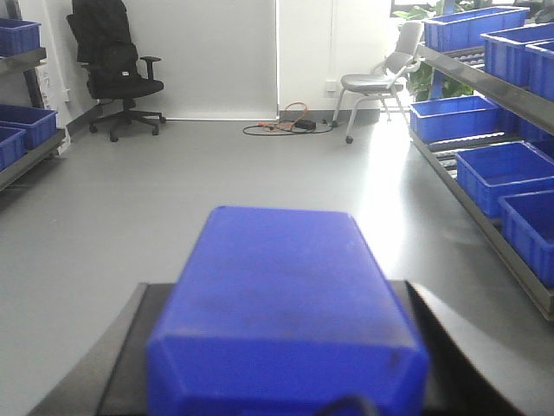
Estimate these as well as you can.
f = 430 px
Operator: Range to point (x=75, y=157)? Reply in plain English.
Robot: The distance between the lens and point (x=75, y=157) is 3.16 meters.
Operator: Estimate the camera's range to point (x=324, y=47). Reply in plain English.
Robot: Point (x=324, y=47) has a depth from the camera of 3.57 meters.
Operator: please estimate depth for point (x=215, y=139)
Reply in plain English.
Robot: Along the camera's viewing axis, point (x=215, y=139) is 3.44 meters out.
Operator: depth of point (x=228, y=32) relative to point (x=449, y=403), how much more
Reply in plain English.
Robot: The distance from the camera to point (x=228, y=32) exceeds that to point (x=449, y=403) by 3.58 meters.
